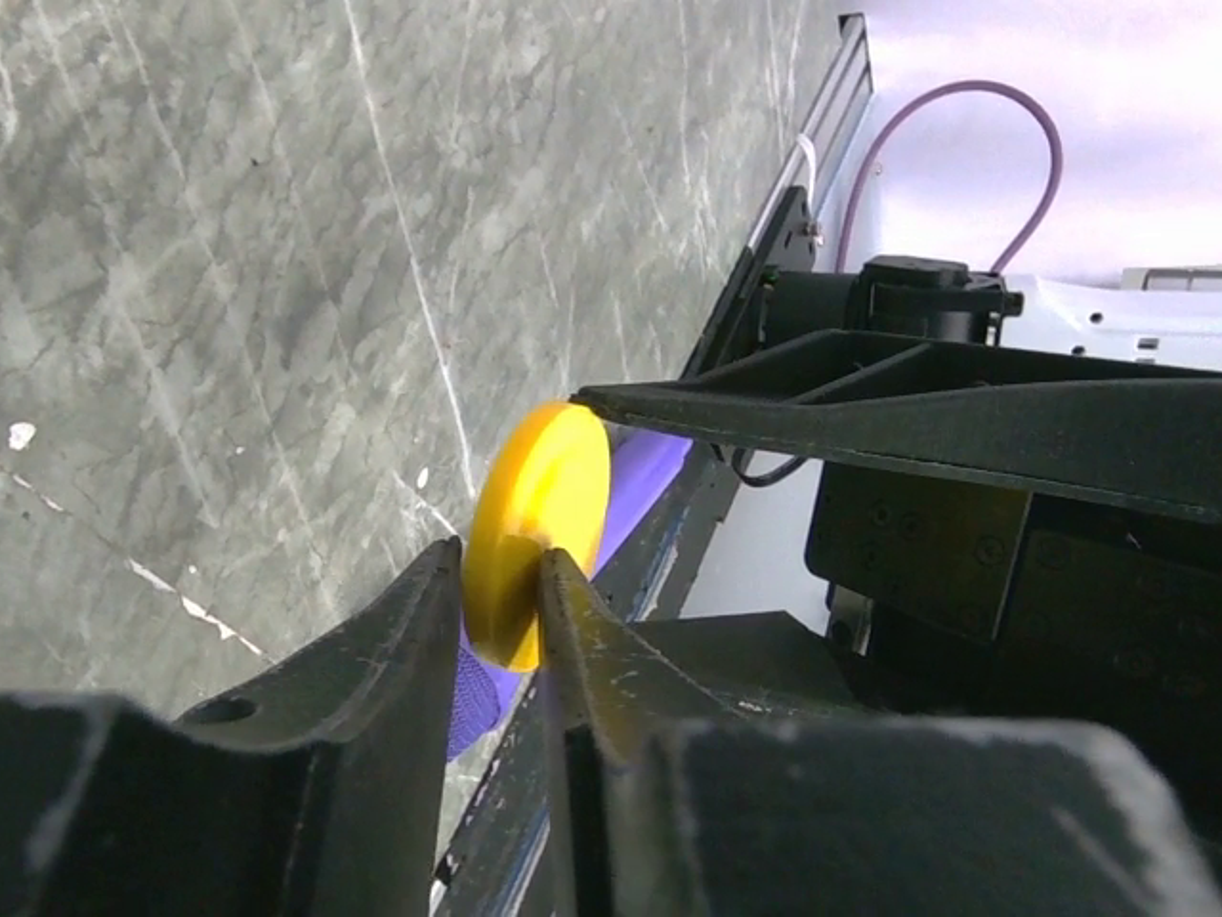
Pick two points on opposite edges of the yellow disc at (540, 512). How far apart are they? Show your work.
Physical size ≈ 4.6 cm
Opposite edges: (503, 665), (568, 404)
Size in the image = √((568 − 503)² + (665 − 404)²) = 269 px
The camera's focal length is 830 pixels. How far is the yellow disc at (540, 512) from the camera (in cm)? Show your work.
Distance = focal length × physical size / size in the image = 830 × 4.6 / 269 = 14.2 cm
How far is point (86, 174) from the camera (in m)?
0.196
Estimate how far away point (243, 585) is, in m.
0.252
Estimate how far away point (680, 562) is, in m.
0.506
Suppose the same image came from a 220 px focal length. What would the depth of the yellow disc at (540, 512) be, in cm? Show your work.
Distance = focal length × physical size / size in the image = 220 × 4.6 / 269 = 3.8 cm
